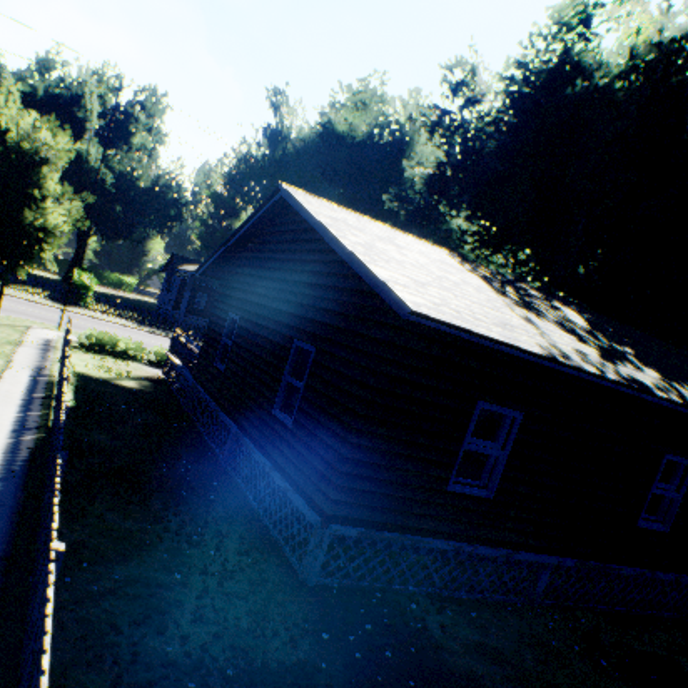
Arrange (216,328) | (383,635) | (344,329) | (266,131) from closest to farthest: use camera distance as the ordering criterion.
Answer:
(383,635) → (344,329) → (216,328) → (266,131)

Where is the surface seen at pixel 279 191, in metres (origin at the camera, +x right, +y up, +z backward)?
(-1.54, 3.48, -12.38)

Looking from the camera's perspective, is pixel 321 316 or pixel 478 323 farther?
pixel 321 316

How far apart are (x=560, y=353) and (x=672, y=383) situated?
12.3 ft

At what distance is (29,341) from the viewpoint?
62.5 ft

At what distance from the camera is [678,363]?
48.3ft

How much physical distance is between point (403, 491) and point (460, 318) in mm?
3092

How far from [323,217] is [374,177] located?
63.8 m

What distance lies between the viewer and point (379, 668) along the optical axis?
22.2 feet

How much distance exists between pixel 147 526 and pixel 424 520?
4611 millimetres

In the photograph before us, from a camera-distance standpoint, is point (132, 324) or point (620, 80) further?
point (132, 324)

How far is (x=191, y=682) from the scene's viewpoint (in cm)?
527

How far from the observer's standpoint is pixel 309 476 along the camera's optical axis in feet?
29.3

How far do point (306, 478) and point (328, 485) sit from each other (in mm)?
742

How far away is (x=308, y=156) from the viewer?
78081mm

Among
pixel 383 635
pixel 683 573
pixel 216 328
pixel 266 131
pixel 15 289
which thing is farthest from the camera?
pixel 266 131

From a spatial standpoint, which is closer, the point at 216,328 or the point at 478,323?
the point at 478,323

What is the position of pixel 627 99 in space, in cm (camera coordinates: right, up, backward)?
(1307, 1146, -2815)

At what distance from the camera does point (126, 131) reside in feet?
181

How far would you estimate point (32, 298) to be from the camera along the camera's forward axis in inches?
1296

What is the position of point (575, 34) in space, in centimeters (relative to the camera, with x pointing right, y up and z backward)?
(1144, 1565, -3009)

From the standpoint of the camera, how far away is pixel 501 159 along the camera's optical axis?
31645 mm

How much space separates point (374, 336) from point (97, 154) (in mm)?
48803
